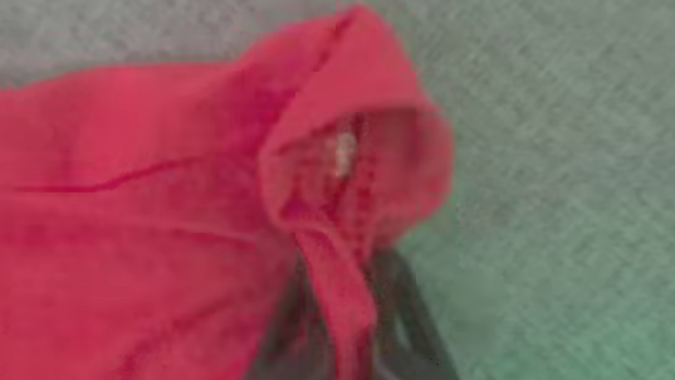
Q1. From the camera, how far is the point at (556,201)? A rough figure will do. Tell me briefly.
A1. Roughly 100 millimeters from the viewpoint.

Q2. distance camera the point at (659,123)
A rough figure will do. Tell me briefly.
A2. The camera is 97 millimeters from the point at (659,123).

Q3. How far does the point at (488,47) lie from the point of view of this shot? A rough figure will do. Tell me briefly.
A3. The camera is 99 millimeters from the point at (488,47).

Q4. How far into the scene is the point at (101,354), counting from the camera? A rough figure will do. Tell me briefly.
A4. It's roughly 105 millimeters from the lens.

